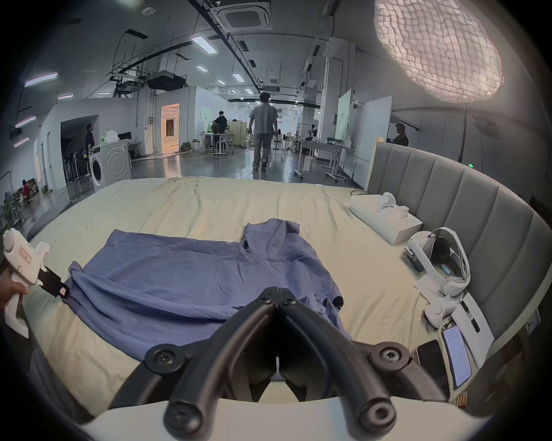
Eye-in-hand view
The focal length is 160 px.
Is the camera closer to the spot at (186, 158) than to the spot at (229, 323)?
No
What is the distance between the camera and the spot at (315, 124)? Give it in centimeters. Roughly is fine.
593 cm
Which is closer to the camera if you compare the spot at (209, 208) and the spot at (262, 90)?
The spot at (209, 208)
What is the distance between the camera and the spot at (236, 142)? Give it in centimeters. Roughly is fine.
605 cm
